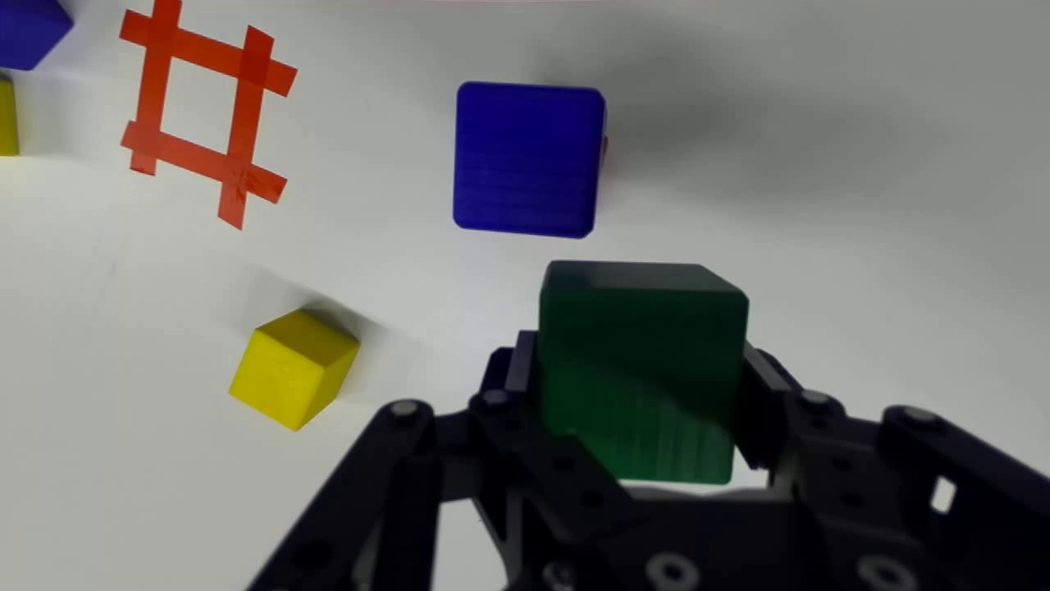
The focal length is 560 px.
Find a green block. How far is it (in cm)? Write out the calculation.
Pixel: (632, 344)
Edge pixels: (540, 365), (739, 376)
Size in the image = sqrt((739 - 540)^2 + (376 - 365)^2) = 199 px
Real size: about 5.0 cm
Distance = focal length * real size / size in the image = 560 * 5.0 / 199 = 14.1 cm
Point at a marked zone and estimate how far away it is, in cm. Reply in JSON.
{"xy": [198, 157], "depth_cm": 36.9}
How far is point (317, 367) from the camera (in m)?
0.332
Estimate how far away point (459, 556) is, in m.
0.404
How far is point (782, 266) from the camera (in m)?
0.327
